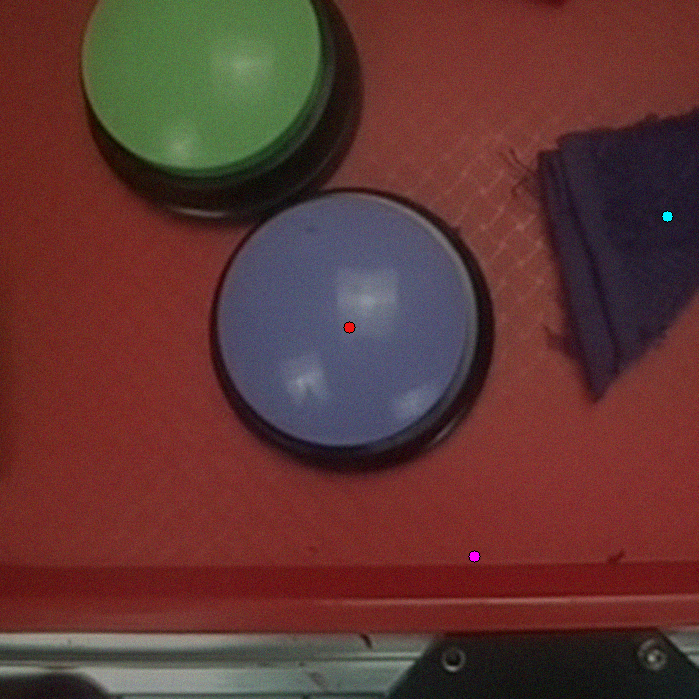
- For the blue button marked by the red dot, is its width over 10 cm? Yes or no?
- No
